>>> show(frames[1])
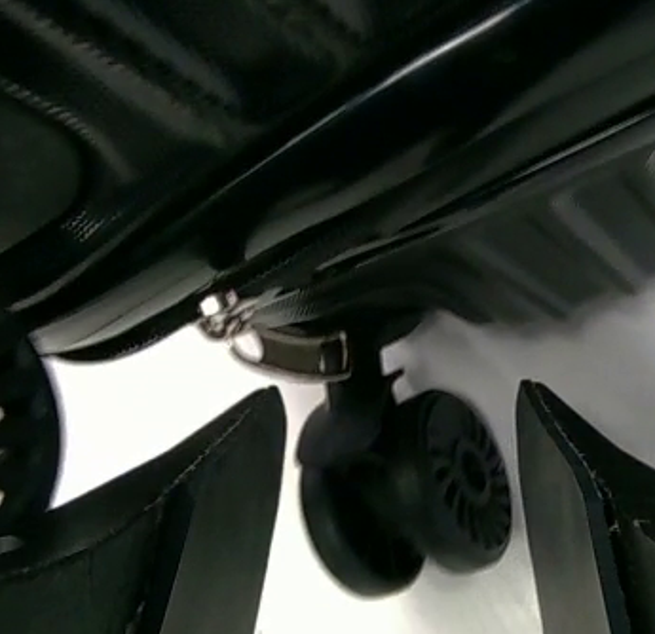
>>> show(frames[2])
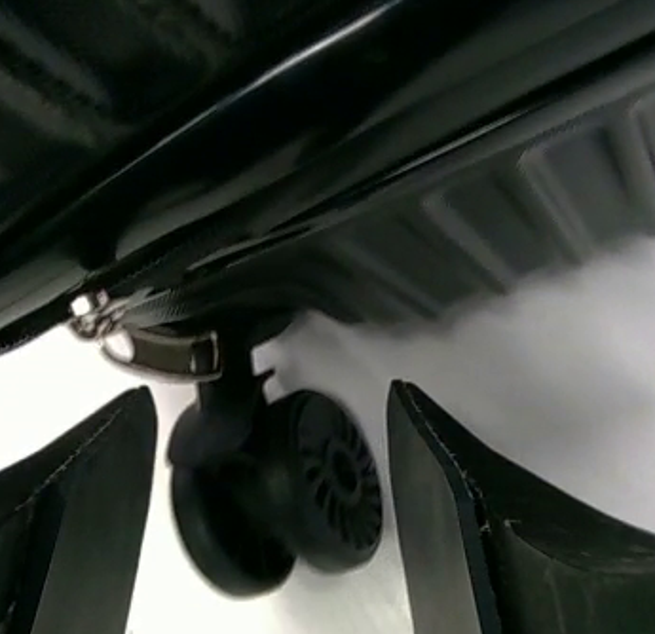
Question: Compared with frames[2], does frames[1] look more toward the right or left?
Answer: left

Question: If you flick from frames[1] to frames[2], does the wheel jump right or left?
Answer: left

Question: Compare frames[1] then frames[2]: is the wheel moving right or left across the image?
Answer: left

